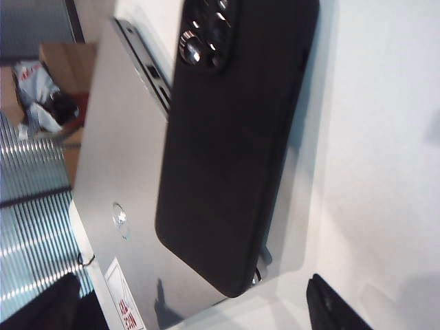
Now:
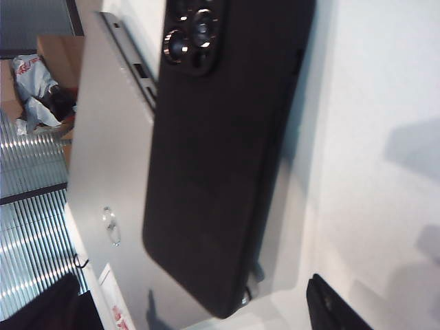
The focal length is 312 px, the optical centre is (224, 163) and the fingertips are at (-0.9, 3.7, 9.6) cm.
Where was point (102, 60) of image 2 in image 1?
[117, 63]
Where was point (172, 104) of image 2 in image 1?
[187, 101]
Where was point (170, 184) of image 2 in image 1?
[183, 174]
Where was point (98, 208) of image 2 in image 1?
[107, 205]
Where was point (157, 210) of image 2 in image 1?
[171, 199]
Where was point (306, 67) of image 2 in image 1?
[311, 65]
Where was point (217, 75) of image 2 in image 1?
[230, 74]
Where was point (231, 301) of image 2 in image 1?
[242, 278]
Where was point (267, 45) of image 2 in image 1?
[277, 45]
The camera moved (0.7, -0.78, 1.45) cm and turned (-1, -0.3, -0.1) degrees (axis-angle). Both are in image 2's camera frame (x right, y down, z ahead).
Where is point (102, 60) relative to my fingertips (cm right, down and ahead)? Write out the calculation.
In image 1: (117, 63)
Lens distortion: small
With the camera's turn undone = (117, 63) rotated by (1, 0.3, 0.1) degrees = (118, 57)
Parallax in x = 118 − 102 = 16 px
Pixels from centre = 118 − 224 = -106 px
Depth = (focal length × move right − pixels from centre × move ahead) ÷ parallax = (312 × 0.7 − (-106) × 1.45) ÷ 16 = (218.4 − (-153.7)) ÷ 16 = 372.1 ÷ 16 = 23.3 cm
Right of the camera = (x − centre x) × depth ÷ focal length = (102 − 224) × 23.3 ÷ 312 = -9.1 cm
Down from the camera = (y − centre y) × depth ÷ focal length = (60 − 163) × 23.3 ÷ 312 = -7.7 cm
Offset = (right, down, depth) − fingertips = (-9.1, -7.7, 23.3) − (-0.9, 3.7, 9.6) = (-8.2, -11.4, 13.7) cm
If I closed now, would that point be between the fingertips? no
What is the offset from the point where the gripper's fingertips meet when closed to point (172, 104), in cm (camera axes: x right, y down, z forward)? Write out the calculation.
In image 1: (187, 101)
Lens distortion: small
With the camera's turn undone = (187, 101) rotated by (1, 0.3, 0.1) degrees = (189, 95)
Parallax in x = 189 − 172 = 17 px
Pixels from centre = 189 − 224 = -35 px
Depth = (focal length × move right − pixels from centre × move ahead) ÷ parallax = (312 × 0.7 − (-35) × 1.45) ÷ 17 = (218.4 − (-50.75)) ÷ 17 = 269.15 ÷ 17 = 15.8 cm
Right of the camera = (x − centre x) × depth ÷ focal length = (172 − 224) × 15.8 ÷ 312 = -2.6 cm
Down from the camera = (y − centre y) × depth ÷ focal length = (104 − 163) × 15.8 ÷ 312 = -3.0 cm
Offset = (right, down, depth) − fingertips = (-2.6, -3.0, 15.8) − (-0.9, 3.7, 9.6) = (-1.7, -6.7, 6.2) cm
If I closed now, would that point be between the fingertips? no
